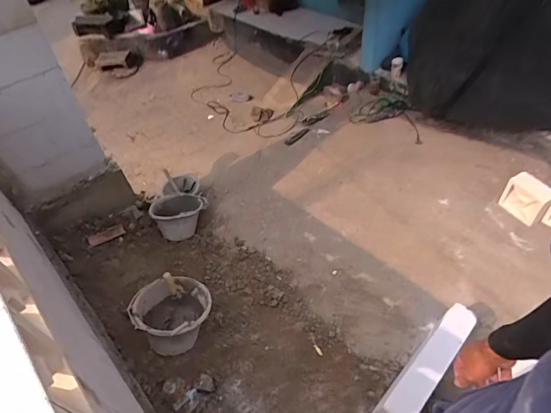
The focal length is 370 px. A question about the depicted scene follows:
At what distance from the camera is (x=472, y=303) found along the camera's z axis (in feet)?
5.118

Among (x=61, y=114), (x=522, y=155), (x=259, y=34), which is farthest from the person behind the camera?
(x=259, y=34)

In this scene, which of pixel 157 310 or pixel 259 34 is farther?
pixel 259 34

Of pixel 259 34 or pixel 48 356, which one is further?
pixel 259 34

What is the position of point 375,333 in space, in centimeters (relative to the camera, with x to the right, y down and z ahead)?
(43.4, 55.1, 160.7)

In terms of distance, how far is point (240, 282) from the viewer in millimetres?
1797

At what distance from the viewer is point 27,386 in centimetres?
51.2

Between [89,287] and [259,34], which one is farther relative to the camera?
[259,34]

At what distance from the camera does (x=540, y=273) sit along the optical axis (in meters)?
1.543

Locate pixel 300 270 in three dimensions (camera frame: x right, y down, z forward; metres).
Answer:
(0.123, 0.320, 1.847)

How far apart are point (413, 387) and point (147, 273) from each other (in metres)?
1.250

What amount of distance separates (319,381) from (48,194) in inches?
56.14

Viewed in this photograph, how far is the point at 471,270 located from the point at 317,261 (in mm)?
685

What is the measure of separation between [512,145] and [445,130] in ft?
1.035

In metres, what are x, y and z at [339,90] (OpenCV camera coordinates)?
(0.397, -0.719, 2.291)

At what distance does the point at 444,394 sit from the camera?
1332 mm

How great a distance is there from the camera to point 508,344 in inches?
22.39

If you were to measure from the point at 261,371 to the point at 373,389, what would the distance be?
1.413ft

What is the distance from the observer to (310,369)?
143.3cm

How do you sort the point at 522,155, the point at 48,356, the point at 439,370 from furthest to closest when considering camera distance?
the point at 522,155 > the point at 439,370 > the point at 48,356

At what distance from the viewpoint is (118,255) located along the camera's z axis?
1.798 meters

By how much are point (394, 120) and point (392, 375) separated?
1347 mm

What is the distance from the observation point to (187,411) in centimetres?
129.7
